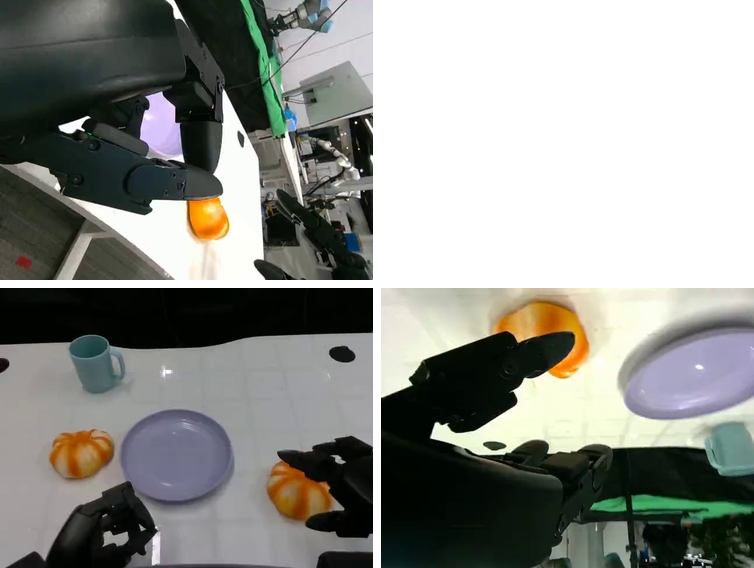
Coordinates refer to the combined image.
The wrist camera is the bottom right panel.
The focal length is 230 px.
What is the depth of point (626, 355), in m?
0.284
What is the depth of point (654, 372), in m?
0.308
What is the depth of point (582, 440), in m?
0.555
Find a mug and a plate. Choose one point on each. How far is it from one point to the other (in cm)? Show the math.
Mug: pixel (730, 448), depth ≈ 45.5 cm
Plate: pixel (695, 376), depth ≈ 32.0 cm
Offset in the image plane ≈ 18.5 cm
Depth offset = 45.5 - 32.0 = 13.5 cm
Total distance = √(offset in the image plane² + depth offset²) = √(18.5² + 13.5²) = 22.9 cm
